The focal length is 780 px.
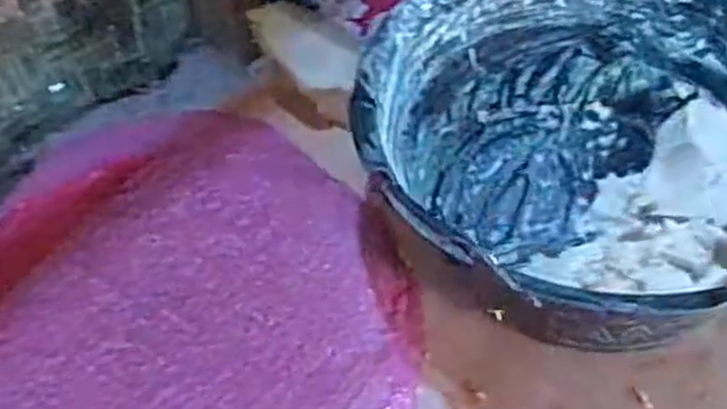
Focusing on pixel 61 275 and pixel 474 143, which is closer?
pixel 61 275

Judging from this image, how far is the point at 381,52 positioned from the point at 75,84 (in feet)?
1.652

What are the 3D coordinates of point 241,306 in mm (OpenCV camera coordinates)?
(-107, 90, 714)

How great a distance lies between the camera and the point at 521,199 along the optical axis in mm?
780

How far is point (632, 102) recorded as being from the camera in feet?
2.737

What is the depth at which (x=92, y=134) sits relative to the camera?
88.1 cm

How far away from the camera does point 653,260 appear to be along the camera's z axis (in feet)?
1.979

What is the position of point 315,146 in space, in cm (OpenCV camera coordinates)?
(-5.0, -6.2, 84.0)

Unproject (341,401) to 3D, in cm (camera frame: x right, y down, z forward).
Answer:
(-1.6, 16.0, 64.9)

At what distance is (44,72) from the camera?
3.226 ft

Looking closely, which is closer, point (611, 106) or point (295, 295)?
point (295, 295)

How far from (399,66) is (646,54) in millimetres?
285

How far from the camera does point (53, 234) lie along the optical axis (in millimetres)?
793

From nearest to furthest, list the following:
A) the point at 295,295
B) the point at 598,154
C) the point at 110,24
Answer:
1. the point at 295,295
2. the point at 598,154
3. the point at 110,24

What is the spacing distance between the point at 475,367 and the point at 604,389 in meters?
0.108

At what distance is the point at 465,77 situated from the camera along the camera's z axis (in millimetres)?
800

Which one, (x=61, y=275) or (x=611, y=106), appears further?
(x=611, y=106)

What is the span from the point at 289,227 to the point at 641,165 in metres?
0.364

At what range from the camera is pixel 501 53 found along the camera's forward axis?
807mm

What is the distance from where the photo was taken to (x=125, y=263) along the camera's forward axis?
755 mm

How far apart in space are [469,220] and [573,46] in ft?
0.741

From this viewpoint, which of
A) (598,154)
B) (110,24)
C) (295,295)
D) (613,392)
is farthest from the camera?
(110,24)

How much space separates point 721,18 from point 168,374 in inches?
24.09
